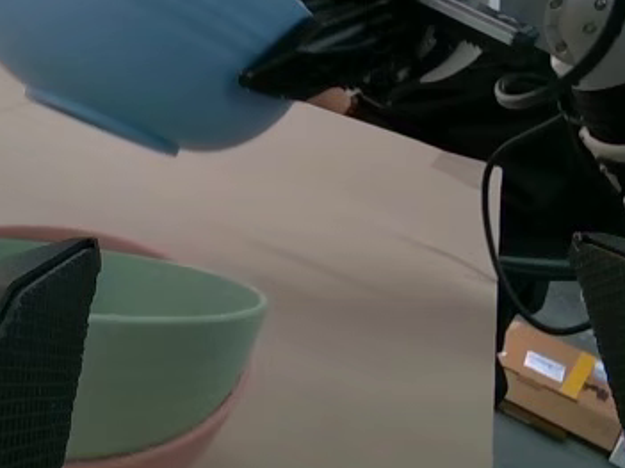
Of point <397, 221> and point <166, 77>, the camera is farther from point <397, 221>.
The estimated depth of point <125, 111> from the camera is 0.248 m.
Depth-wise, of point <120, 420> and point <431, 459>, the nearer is point <120, 420>.
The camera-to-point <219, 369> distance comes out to 0.208 m.
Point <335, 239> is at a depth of 0.503 m.
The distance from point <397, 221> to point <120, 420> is 0.404 m.
